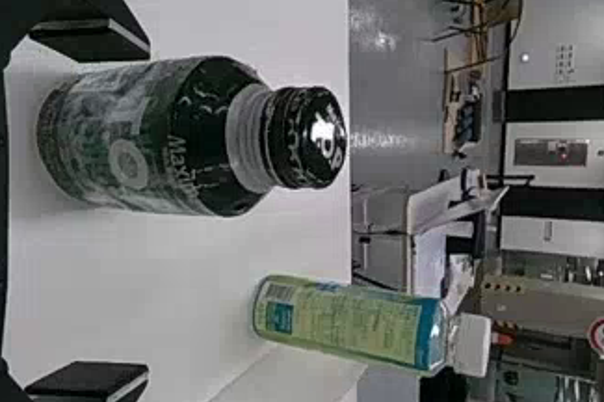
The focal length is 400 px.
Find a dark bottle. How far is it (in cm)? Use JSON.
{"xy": [147, 138], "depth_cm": 14.6}
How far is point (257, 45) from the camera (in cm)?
31.2
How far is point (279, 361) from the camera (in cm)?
33.3
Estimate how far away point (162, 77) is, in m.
0.153
